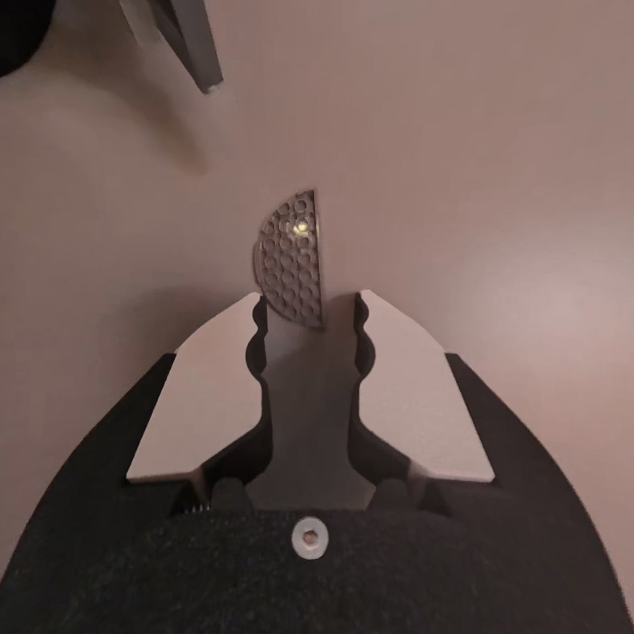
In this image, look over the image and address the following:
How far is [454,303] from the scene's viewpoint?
0.142 metres

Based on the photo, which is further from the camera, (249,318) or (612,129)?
(612,129)

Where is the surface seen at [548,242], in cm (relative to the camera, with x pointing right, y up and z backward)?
(9.8, 3.2, -13.7)

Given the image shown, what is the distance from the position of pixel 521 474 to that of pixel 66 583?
0.265 ft

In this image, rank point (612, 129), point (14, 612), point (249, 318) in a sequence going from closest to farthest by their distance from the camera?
point (14, 612) < point (249, 318) < point (612, 129)

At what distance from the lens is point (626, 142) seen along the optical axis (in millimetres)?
132

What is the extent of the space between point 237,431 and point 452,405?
0.169 feet

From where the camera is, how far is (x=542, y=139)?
137mm

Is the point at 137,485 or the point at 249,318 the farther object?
the point at 249,318

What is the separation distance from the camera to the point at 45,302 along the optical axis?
0.559ft

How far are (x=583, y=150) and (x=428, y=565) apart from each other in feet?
0.549

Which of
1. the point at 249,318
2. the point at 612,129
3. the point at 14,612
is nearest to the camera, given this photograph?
the point at 14,612

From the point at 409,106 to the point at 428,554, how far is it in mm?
165

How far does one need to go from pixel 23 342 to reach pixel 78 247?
0.207 feet

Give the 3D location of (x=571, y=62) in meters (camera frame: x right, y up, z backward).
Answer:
(0.107, 0.107, -0.135)

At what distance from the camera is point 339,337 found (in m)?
0.149

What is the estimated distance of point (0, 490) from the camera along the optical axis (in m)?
0.174

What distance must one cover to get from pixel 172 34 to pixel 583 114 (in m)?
0.160

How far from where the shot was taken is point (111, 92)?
0.539 ft

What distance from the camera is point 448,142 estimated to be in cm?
14.2

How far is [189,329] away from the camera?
159 mm

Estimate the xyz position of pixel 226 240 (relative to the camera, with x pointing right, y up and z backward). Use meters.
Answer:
(-0.046, 0.038, -0.156)
